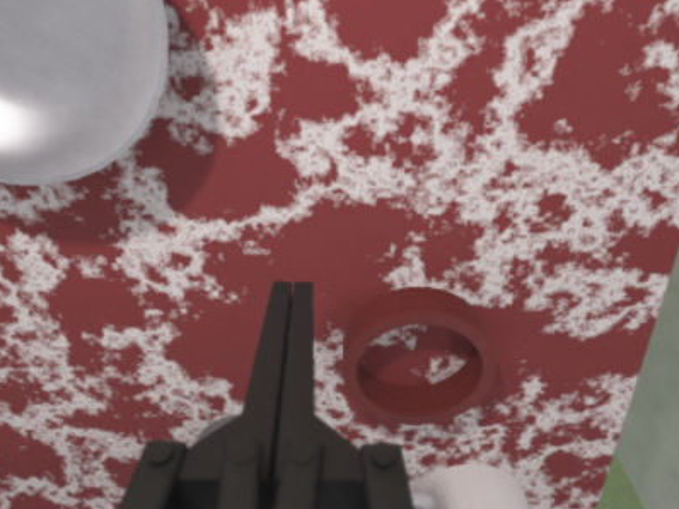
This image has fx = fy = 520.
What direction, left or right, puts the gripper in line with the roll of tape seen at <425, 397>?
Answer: Right for the roll of tape seen at <425, 397>.
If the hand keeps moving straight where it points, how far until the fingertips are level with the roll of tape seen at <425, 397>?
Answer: About 12.2 centimetres.
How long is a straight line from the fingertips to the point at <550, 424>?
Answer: Distance is 30.4 centimetres.
